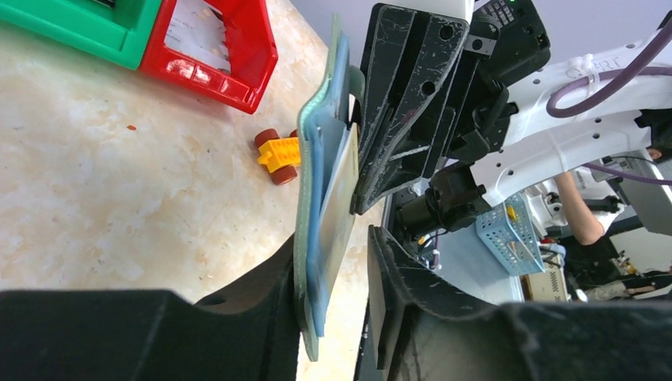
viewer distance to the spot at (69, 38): 252 millimetres.
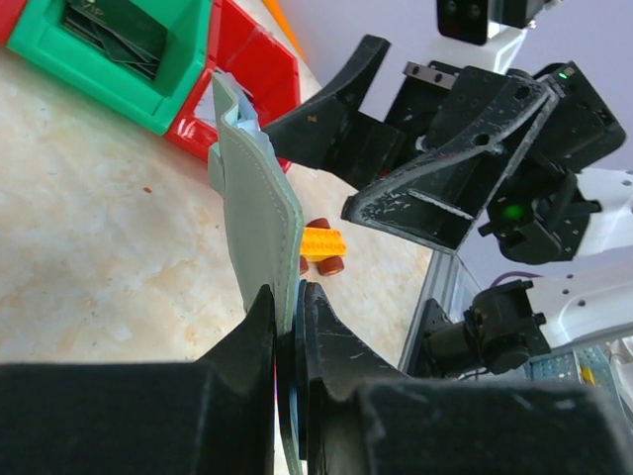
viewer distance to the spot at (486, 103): 251 millimetres.
